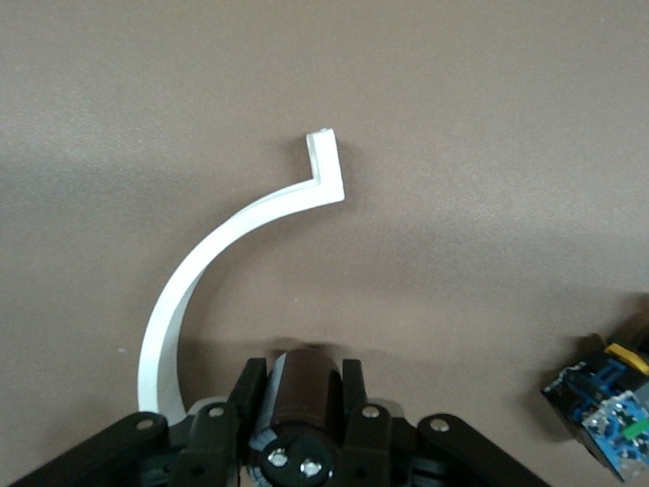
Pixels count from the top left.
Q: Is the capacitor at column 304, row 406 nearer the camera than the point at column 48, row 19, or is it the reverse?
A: The capacitor at column 304, row 406
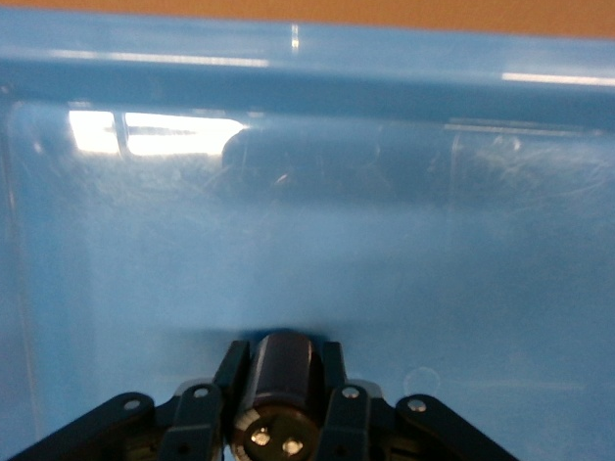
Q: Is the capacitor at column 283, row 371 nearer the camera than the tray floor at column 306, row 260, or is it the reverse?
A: The capacitor
